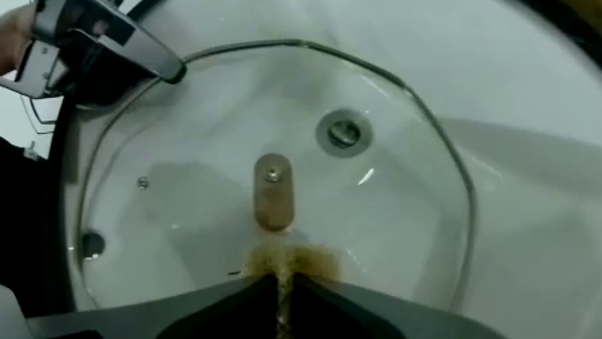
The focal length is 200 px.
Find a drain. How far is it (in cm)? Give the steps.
Pixel: (343, 131)
Endpoints: (316, 133), (371, 133)
Size in the image = 371 - 316 = 55 px
True size ~ 5.9 cm
Distance from the camera = focal length * true size / size in the image = 200 * 5.9 / 55 = 21.5 cm
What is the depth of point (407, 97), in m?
0.181
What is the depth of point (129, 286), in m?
0.162
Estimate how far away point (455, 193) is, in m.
0.145
